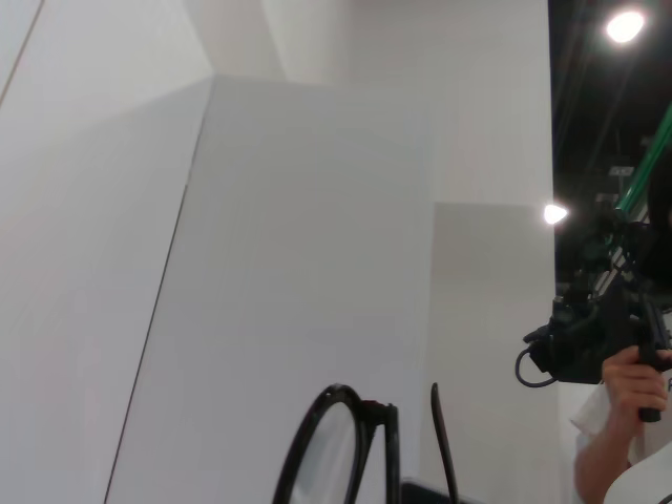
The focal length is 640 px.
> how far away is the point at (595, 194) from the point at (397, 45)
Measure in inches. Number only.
141.9
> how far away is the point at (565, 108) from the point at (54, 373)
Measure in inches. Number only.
179.8
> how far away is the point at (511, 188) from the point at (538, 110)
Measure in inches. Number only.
13.4
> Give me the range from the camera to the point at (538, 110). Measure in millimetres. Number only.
2310
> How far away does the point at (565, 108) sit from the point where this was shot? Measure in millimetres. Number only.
4632
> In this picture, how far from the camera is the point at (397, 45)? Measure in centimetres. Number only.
256.2
